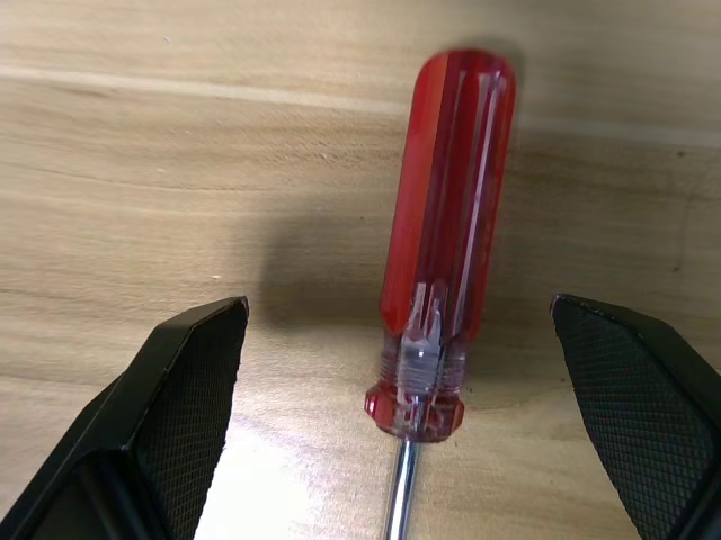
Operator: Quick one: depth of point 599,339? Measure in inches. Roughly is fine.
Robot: Maybe 3 inches.
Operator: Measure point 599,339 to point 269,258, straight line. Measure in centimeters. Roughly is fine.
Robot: Close to 7 centimeters.
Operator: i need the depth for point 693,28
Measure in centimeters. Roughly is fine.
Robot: The camera is 11 centimeters from point 693,28.
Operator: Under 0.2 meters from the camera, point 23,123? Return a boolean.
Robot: True
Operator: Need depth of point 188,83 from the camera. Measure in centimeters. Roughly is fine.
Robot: That's 11 centimeters.
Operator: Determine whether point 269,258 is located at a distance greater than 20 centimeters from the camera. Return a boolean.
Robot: False
